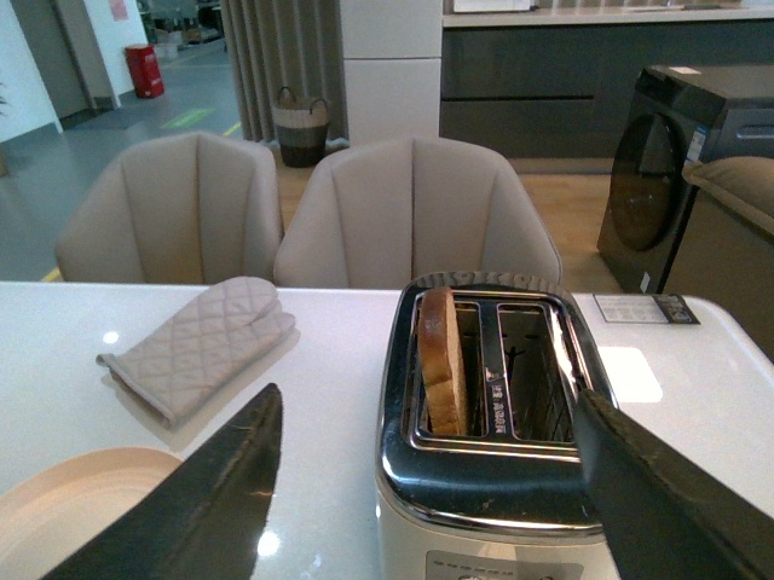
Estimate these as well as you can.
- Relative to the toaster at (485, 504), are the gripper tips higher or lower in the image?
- higher
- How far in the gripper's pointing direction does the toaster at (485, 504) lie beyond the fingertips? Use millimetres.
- about 86 mm
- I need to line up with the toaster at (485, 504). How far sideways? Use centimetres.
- 4.3 cm to the right
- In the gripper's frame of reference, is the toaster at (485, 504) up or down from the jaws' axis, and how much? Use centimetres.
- 15.0 cm down
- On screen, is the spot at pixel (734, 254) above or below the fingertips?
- above
